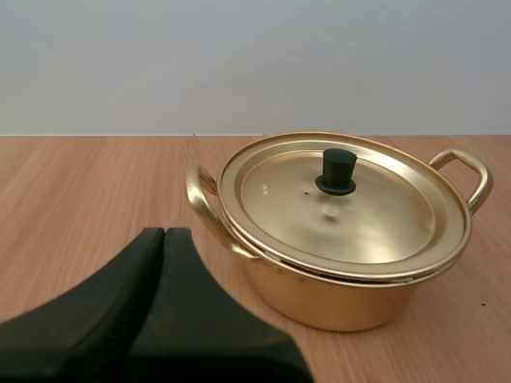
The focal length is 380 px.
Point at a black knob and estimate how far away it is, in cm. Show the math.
Position in the image: (335, 181)
Edges: (334, 194), (337, 148)
Apparent size = √((337 - 334)² + (194 - 148)²) = 46 px
Real size ≈ 3.2 cm
Depth = focal length × real size / apparent size = 380 × 3.2 / 46 = 26.4 cm
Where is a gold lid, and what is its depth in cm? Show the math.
Position in the image: (398, 228)
Edges: (218, 185), (469, 227)
Apparent size = √((469 - 218)² + (227 - 185)²) = 254 px
Real size ≈ 16.4 cm
Depth = focal length × real size / apparent size = 380 × 16.4 / 254 = 24.5 cm
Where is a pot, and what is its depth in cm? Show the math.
Position in the image: (339, 222)
Edges: (196, 213), (463, 249)
Apparent size = √((463 - 196)² + (249 - 213)²) = 269 px
Real size ≈ 15.8 cm
Depth = focal length × real size / apparent size = 380 × 15.8 / 269 = 22.3 cm
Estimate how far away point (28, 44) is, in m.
0.449
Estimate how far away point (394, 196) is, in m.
0.263
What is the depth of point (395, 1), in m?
0.425
